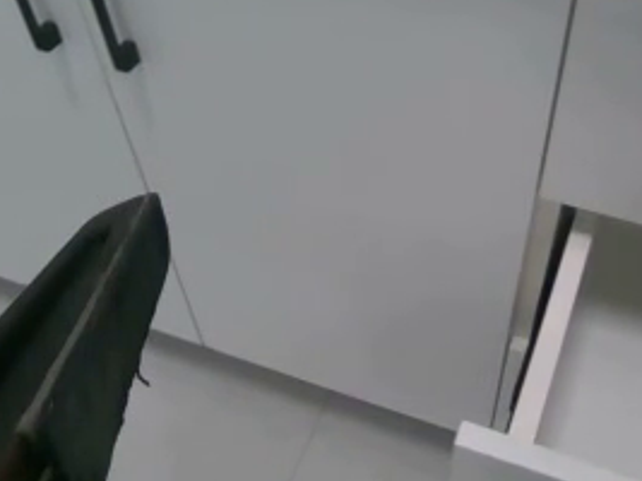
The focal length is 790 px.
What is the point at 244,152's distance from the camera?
666mm

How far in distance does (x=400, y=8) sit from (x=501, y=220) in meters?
0.189

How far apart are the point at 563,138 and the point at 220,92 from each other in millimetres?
267

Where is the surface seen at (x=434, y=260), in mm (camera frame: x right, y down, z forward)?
(97, 17, 670)

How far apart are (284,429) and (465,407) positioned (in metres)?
0.288

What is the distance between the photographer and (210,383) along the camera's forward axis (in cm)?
106.8

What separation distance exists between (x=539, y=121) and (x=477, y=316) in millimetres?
239

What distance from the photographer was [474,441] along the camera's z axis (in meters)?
0.475

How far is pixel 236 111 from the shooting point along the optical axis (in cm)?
63.1

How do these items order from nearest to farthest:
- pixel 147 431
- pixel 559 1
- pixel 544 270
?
pixel 559 1 → pixel 544 270 → pixel 147 431

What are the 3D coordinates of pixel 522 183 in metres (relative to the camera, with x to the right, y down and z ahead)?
(0.147, -0.041, 0.562)

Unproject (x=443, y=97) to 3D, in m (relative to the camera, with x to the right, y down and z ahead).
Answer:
(0.084, -0.098, 0.533)

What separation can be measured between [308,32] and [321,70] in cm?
3.2

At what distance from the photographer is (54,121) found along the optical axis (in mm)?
747

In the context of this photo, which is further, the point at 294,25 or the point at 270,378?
the point at 270,378

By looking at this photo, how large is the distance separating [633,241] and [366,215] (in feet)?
0.957

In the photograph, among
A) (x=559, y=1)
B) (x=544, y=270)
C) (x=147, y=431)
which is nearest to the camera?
(x=559, y=1)

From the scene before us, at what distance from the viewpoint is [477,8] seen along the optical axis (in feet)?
1.542

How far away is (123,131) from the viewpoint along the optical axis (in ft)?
2.334

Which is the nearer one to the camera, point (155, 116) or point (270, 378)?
point (155, 116)

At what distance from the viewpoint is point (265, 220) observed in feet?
2.371

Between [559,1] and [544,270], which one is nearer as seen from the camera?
[559,1]

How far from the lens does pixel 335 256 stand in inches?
28.36
